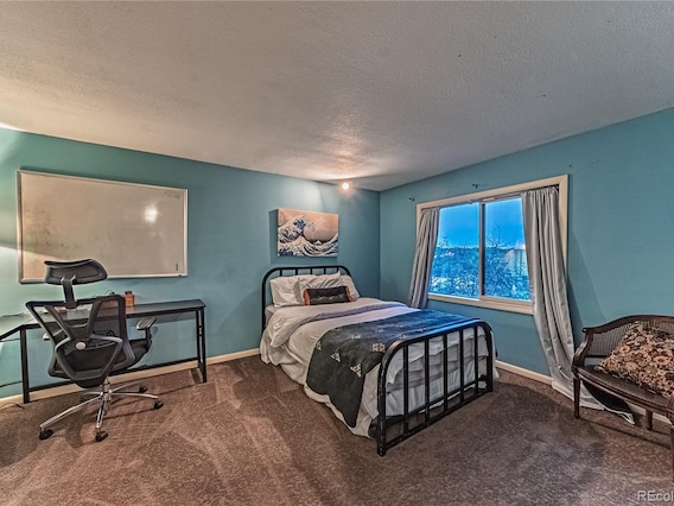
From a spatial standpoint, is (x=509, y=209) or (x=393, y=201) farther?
(x=393, y=201)

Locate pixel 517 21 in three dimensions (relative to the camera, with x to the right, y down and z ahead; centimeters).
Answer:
(90, -115, 158)

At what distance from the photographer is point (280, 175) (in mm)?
4212

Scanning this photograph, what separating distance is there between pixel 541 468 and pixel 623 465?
0.53 metres

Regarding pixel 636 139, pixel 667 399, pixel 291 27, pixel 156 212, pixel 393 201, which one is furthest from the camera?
pixel 393 201

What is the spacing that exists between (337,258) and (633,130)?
3424mm

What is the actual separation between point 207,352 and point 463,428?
2774 millimetres

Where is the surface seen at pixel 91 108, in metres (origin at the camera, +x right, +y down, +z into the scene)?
(-1.84, -1.08, 2.37)

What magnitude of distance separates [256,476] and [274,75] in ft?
8.06

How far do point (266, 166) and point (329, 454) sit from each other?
3.06 m

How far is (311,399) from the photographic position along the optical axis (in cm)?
282

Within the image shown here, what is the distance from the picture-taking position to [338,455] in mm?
2092

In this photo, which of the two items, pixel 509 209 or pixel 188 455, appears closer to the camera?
pixel 188 455

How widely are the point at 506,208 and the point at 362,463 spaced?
9.84 feet

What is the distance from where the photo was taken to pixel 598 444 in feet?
7.20

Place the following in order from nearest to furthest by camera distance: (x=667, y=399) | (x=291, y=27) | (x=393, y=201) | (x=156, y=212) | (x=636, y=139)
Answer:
(x=291, y=27)
(x=667, y=399)
(x=636, y=139)
(x=156, y=212)
(x=393, y=201)

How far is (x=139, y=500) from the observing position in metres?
1.75

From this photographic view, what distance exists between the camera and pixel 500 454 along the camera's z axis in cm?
211

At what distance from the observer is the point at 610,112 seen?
2.51 m

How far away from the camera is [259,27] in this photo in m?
1.59

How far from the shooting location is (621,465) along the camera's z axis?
6.59 feet

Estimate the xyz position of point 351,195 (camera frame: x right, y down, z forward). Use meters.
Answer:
(0.23, -0.90, 4.94)

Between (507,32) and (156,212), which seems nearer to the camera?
(507,32)
